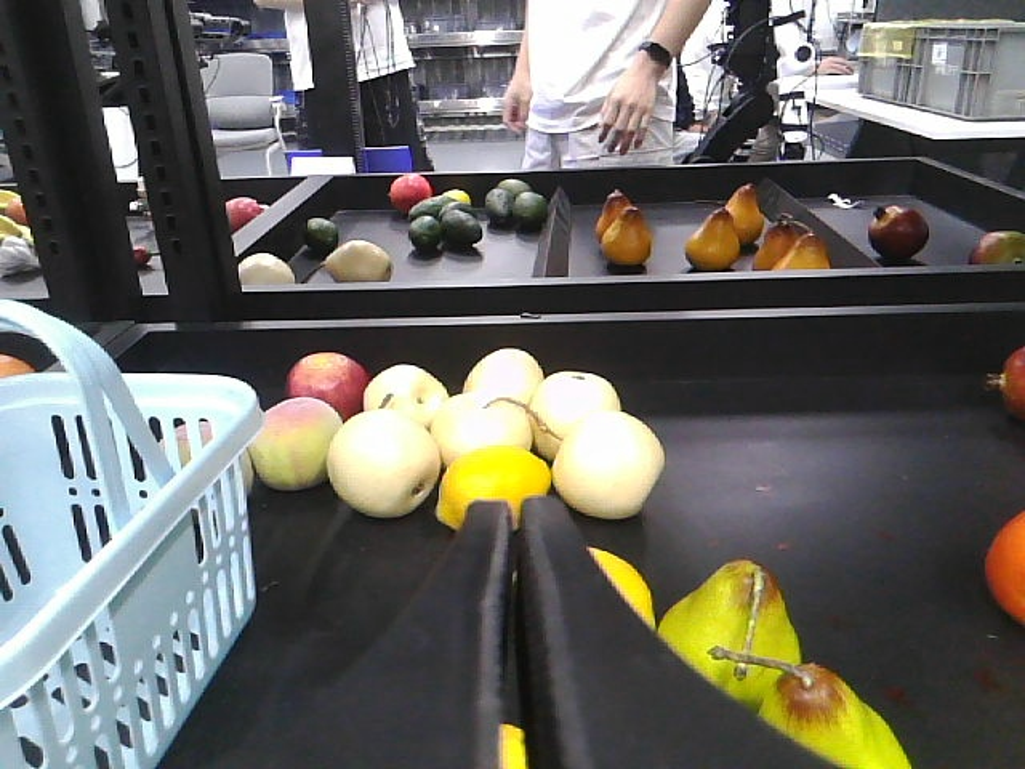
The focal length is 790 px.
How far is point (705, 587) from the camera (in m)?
0.432
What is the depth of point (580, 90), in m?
1.874
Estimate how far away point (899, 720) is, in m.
0.432
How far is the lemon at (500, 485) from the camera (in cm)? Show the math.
Real size: about 8.3 cm
Opposite edges: (441, 489), (551, 483)
Apparent size = sqrt((551 - 441)^2 + (489 - 483)^2) = 110 px
Distance from the camera = focal length * real size / apparent size = 790 * 8.3 / 110 = 59.6 cm
